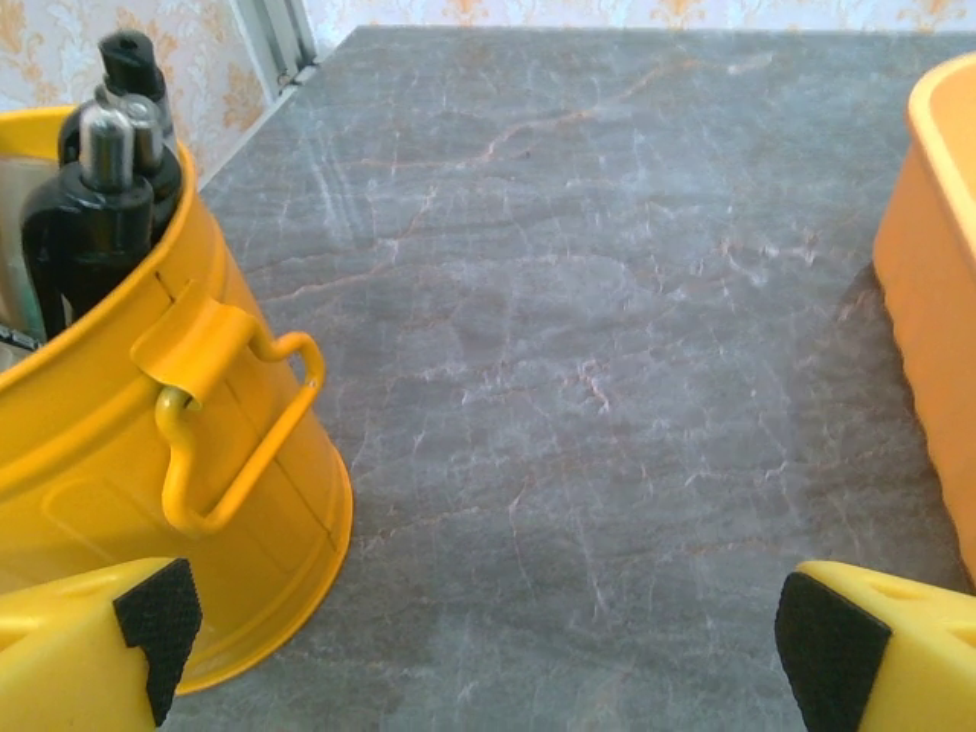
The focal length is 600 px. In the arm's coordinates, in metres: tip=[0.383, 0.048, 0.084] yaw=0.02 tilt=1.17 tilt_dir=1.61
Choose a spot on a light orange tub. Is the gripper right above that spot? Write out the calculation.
Light orange tub: pixel (946, 307)
Where the gripper would land: (509, 701)
Gap right in the image ≈ 0.122 m
Gap up in the image ≈ 0.083 m
Image right, in the arm's axes = (cos(yaw), sin(yaw)) = (cos(0.02), sin(0.02)) = (1.000, 0.020)
Image up, in the arm's axes = (-sin(yaw), cos(yaw)) = (-0.020, 1.000)
Move = gap right × image right + gap up × image up = 0.122 × (1.000, 0.020) + 0.083 × (-0.020, 1.000) = (0.120, 0.085) m
Target = tip + move = (0.383, 0.048) + (0.120, 0.085) = (0.503, 0.133) m
Distance to move = √(0.120² + 0.085²) = 0.147 m
Lined up (within 0.02 m)? 0.147 ≥ 0.02, so no
